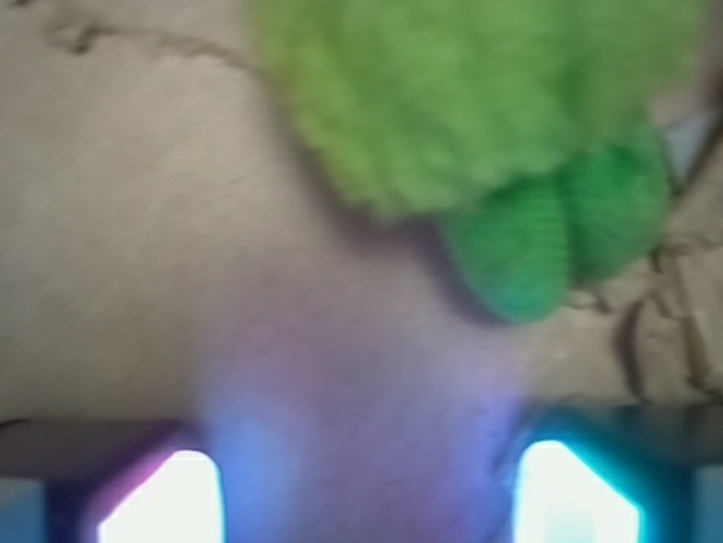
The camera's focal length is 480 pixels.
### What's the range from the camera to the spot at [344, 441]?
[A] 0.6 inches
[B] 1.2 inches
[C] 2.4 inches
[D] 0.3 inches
C

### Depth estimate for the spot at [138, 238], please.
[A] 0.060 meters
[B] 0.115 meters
A

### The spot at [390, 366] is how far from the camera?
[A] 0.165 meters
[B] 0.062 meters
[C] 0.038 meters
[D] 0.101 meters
B

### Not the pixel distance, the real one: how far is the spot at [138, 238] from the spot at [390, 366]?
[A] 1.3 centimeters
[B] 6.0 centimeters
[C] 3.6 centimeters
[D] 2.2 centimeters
C

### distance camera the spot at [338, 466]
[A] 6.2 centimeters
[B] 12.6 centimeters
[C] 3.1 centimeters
A

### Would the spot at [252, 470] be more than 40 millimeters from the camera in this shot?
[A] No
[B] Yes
B

